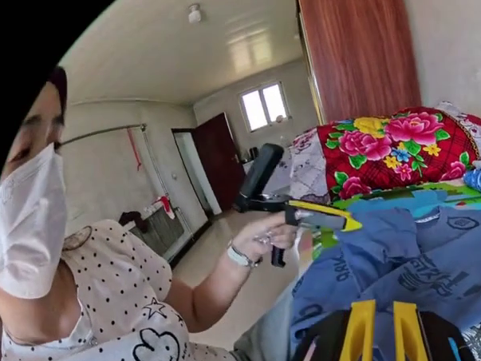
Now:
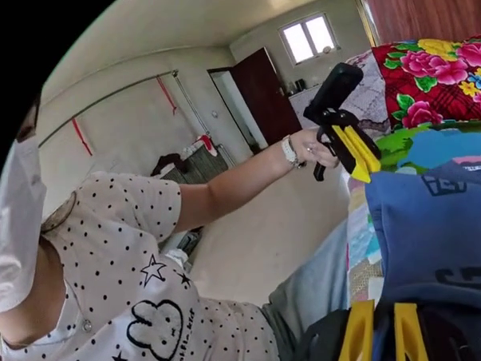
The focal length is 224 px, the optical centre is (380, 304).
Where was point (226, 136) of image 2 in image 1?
[184, 200]
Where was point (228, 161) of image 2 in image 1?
[184, 225]
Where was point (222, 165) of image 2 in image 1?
[179, 229]
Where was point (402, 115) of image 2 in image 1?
[338, 189]
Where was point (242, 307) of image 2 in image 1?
[215, 350]
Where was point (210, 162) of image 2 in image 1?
[168, 224]
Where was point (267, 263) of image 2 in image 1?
[225, 325]
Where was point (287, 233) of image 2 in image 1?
[243, 297]
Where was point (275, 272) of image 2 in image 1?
[233, 334]
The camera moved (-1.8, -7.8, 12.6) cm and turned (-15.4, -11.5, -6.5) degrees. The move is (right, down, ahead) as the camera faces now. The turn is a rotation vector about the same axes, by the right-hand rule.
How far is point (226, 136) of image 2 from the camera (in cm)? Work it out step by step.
Same point in image 1: (184, 200)
Lens distortion: too large to triangulate
Estimated depth ≈ 264.2 cm
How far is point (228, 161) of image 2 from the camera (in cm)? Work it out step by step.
Same point in image 1: (184, 225)
Lens distortion: too large to triangulate
Estimated depth ≈ 274.4 cm
